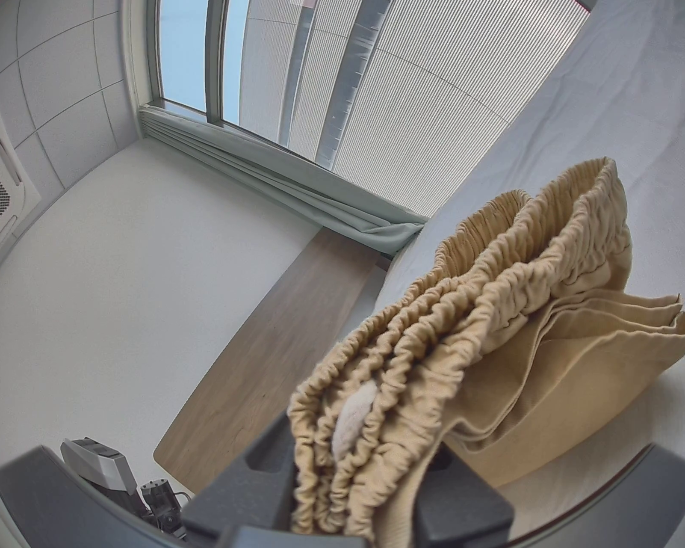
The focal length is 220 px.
In camera coordinates, point (439, 205) has a depth of 101.3 centimeters.
Looking at point (219, 309) and point (323, 236), what sits nearer the lens is point (219, 309).
Measured from the camera, point (268, 238) sits behind point (296, 295) by 17.4 centimeters.
The distance between the lens and point (295, 79) is 87.2 centimeters.
From the lens, point (268, 107) is about 104.1 centimeters away.
The Euclidean distance from point (268, 238) to point (323, 236) measures 32.7 centimeters.
The distance of point (439, 205) from point (268, 107) is about 108.3 centimeters.
